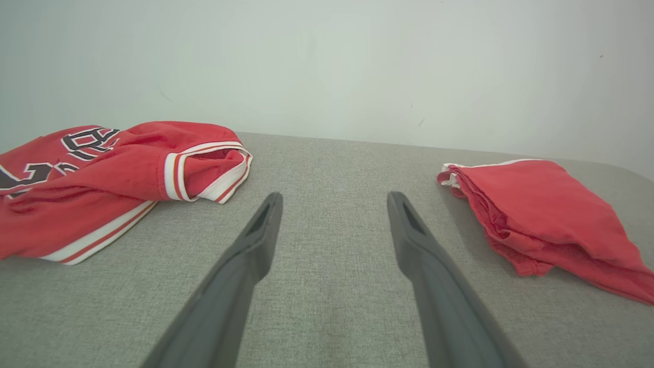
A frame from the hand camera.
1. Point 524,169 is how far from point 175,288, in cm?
About 37.9 cm.
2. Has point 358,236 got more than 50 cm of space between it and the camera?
No.
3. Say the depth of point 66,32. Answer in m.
About 0.515 m.
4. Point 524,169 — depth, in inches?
About 11.9 in.
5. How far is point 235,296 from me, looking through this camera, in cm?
About 6.7 cm.
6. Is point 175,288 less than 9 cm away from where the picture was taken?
No.
